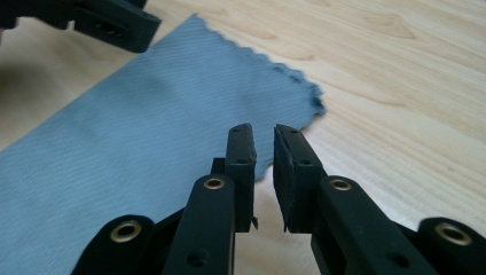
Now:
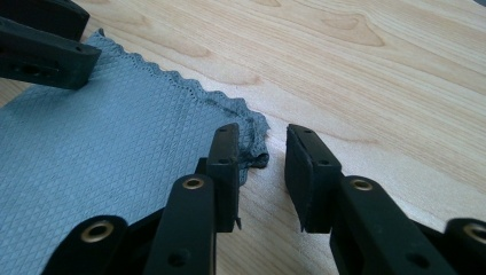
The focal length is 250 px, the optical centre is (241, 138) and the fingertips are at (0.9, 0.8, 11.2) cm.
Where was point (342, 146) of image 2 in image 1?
[375, 106]
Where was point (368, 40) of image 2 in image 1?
[401, 34]
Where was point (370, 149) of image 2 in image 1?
[399, 110]
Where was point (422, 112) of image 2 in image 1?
[443, 87]
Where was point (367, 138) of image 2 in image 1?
[396, 102]
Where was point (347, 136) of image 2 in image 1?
[381, 100]
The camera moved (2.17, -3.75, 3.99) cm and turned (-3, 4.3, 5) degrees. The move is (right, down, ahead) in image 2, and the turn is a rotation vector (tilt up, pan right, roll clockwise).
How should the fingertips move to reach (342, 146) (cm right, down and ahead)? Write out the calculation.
Match in image 1: (375, 106)
Lens distortion: small
Corrected for the turn = (375, 106) rotated by (3, -4.3, -5) degrees = (349, 84)
Disparity in y = 84 - 146 = -62 px
Pixels from centre = 84 - 138 = -54 px
Depth = (focal length * move down - pixels from centre * move ahead) / disparity = (250 * (-3.75) - (-54) * 3.99) / (-62) = (-937.5 - (-215.46)) / (-62) = -722.04 / (-62) = 11.6 cm
Right of the camera = (x - centre x) * depth / focal length = (342 - 241) * 11.6 / 250 = 4.7 cm
Down from the camera = (y - centre y) * depth / focal length = (146 - 138) * 11.6 / 250 = 0.4 cm
Offset = (right, down, depth) - fingertips = (4.7, 0.4, 11.6) - (0.9, 0.8, 11.2) = (3.8, -0.4, 0.4) cm
If I closed now, would that point be between the fingertips? maybe
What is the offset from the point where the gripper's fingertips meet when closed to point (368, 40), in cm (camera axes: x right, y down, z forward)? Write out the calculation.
Match in image 1: (401, 34)
Lens distortion: small
Corrected for the turn = (401, 34) rotated by (3, -4.3, -5) degrees = (369, 11)
Disparity in y = 11 - 40 = -29 px
Pixels from centre = 11 - 138 = -127 px
Depth = (focal length * move down - pixels from centre * move ahead) / disparity = (250 * (-3.75) - (-127) * 3.99) / (-29) = (-937.5 - (-506.73)) / (-29) = -430.77 / (-29) = 14.9 cm
Right of the camera = (x - centre x) * depth / focal length = (368 - 241) * 14.9 / 250 = 7.6 cm
Down from the camera = (y - centre y) * depth / focal length = (40 - 138) * 14.9 / 250 = -5.8 cm
Offset = (right, down, depth) - fingertips = (7.6, -5.8, 14.9) - (0.9, 0.8, 11.2) = (6.7, -6.6, 3.7) cm
If I closed now, would that point be between the fingertips? no
